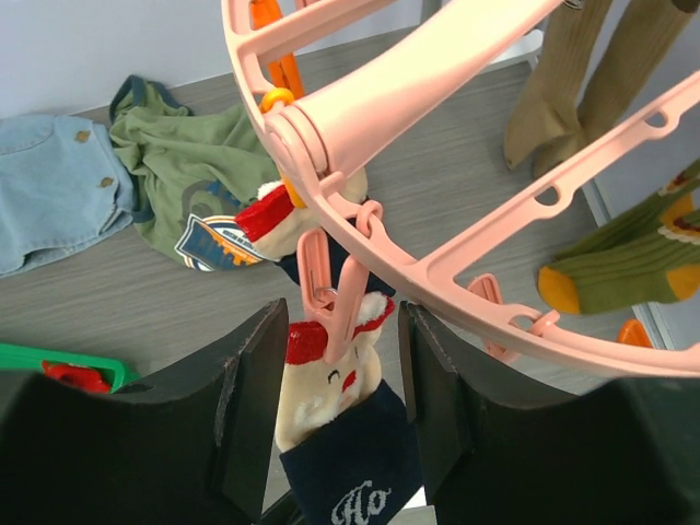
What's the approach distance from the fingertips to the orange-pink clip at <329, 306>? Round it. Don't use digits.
two centimetres
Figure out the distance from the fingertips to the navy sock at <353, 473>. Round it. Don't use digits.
nine centimetres
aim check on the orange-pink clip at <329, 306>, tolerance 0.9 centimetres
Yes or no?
no
